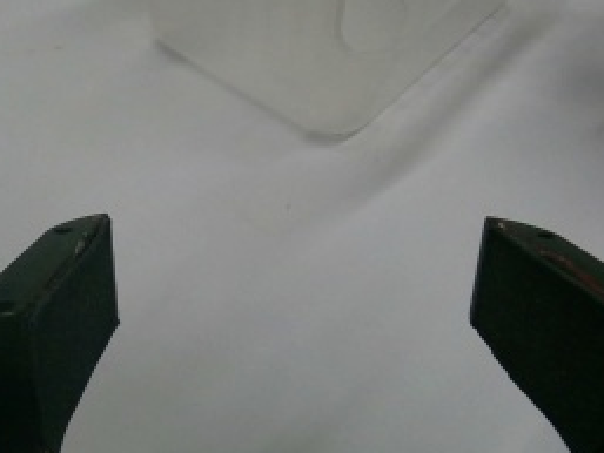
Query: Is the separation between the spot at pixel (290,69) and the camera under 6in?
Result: no
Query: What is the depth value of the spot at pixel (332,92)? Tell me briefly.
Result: That's 8.3in.
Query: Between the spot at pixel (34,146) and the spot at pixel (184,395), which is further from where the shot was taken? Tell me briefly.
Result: The spot at pixel (34,146) is the farther one.
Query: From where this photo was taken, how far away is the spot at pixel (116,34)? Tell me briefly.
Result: It's roughly 10.5in from the lens.
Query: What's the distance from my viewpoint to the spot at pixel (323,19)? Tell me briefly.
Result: The spot at pixel (323,19) sits about 7.3in away.
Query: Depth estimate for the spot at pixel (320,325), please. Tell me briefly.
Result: It's roughly 7.1in from the lens.
